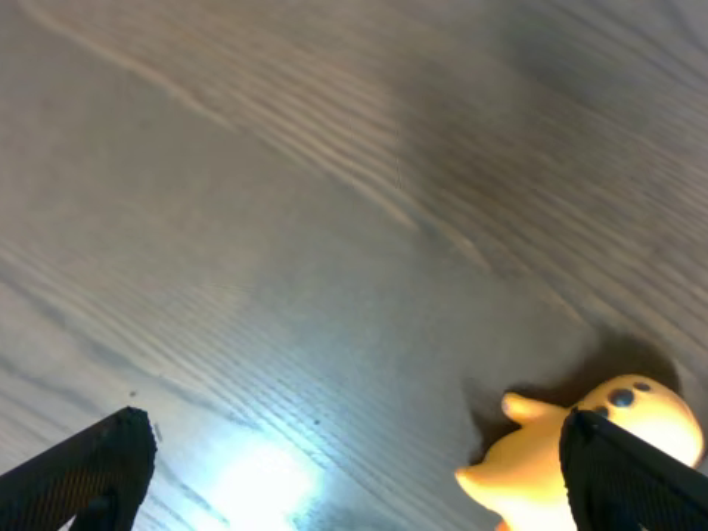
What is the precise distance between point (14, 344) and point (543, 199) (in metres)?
0.412

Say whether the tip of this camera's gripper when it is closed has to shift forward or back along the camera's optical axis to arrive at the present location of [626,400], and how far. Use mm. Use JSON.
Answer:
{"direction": "forward", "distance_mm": 181}

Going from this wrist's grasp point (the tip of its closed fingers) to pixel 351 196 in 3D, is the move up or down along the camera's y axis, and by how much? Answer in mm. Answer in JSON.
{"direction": "up", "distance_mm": 85}

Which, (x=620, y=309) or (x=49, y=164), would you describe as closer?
(x=620, y=309)

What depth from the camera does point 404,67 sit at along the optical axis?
36.5cm

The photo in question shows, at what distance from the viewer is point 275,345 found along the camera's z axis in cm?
34.9

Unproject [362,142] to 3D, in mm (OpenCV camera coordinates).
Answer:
(6, -93, 361)

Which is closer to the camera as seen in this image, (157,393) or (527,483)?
(527,483)

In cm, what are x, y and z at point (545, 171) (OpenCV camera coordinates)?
(13.9, -6.8, 35.0)

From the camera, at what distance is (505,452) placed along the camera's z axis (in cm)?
29.7

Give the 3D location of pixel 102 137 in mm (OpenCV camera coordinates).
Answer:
(-198, -101, 374)

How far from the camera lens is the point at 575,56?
357mm

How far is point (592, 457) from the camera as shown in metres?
0.084

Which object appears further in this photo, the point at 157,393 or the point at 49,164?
the point at 49,164

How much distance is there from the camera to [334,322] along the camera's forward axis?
0.348 metres

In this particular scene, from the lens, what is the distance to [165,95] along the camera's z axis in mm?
375

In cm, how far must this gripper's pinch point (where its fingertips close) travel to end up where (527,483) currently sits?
22.7

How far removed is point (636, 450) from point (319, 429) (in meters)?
0.290

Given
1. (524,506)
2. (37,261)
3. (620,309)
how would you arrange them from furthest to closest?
1. (37,261)
2. (620,309)
3. (524,506)

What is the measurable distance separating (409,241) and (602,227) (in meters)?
0.139

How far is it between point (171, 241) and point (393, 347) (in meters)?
0.184

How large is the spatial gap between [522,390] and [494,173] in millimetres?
157

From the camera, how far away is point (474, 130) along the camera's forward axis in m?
0.356

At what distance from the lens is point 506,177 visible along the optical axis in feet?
1.152

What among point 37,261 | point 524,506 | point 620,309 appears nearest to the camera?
point 524,506

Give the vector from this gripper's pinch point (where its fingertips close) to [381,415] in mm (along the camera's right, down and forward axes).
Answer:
(21, 72, 244)

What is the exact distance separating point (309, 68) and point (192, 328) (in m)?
0.217
